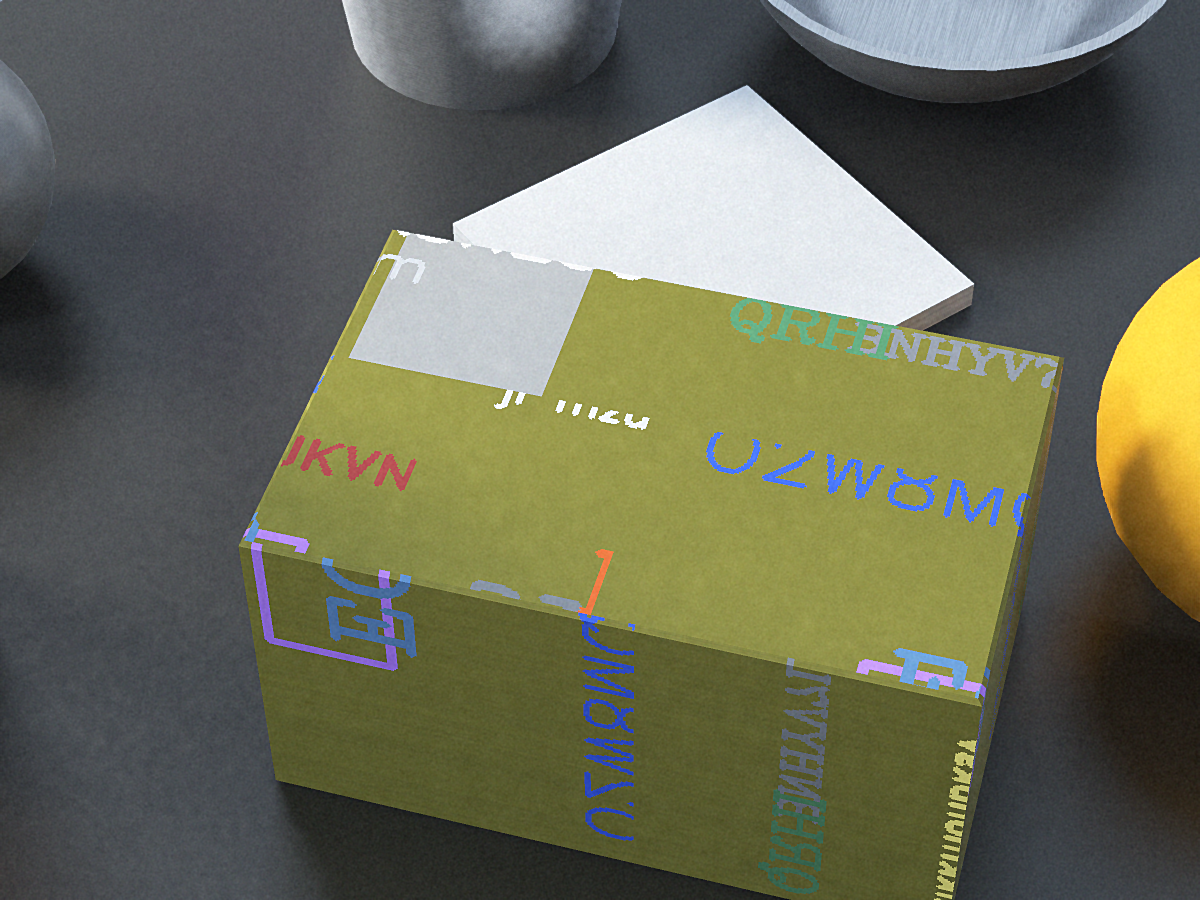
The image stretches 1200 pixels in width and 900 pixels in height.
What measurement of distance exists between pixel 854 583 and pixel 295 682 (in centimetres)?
9.9

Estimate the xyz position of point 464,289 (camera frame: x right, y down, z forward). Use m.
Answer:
(-0.024, -0.028, 0.486)

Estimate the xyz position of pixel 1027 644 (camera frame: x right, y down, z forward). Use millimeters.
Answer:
(80, 36, 515)

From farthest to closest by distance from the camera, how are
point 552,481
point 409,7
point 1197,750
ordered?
point 409,7
point 1197,750
point 552,481

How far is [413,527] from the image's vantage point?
44.8 cm

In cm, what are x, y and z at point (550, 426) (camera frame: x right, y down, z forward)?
(-0.8, -0.4, 46.3)

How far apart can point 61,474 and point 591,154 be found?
14.1cm

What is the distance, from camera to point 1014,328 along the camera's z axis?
57.1 centimetres

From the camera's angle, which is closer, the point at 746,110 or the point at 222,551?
the point at 222,551

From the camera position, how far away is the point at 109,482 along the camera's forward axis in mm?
544

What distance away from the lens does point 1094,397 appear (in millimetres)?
558

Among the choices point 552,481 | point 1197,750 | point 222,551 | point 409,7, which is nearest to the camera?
point 552,481

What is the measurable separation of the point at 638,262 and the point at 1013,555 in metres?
0.156

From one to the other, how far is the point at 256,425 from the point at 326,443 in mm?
96

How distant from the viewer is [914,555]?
44.4 centimetres

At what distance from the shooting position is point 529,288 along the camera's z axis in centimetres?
48.6

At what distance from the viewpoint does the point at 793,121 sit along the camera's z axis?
0.616 metres

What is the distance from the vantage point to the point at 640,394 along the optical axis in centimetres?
46.8

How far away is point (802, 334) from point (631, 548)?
0.187ft

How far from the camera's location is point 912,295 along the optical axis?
570 millimetres

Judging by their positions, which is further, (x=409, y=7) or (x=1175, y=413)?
(x=409, y=7)

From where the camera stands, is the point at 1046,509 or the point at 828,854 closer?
the point at 828,854

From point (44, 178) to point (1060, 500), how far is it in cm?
21.4
